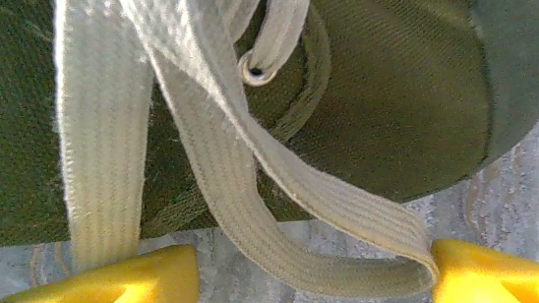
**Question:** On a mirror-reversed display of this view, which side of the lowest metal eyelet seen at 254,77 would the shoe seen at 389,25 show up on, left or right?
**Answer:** left

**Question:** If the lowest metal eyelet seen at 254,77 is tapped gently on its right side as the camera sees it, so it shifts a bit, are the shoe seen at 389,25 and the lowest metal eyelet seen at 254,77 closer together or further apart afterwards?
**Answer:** further apart

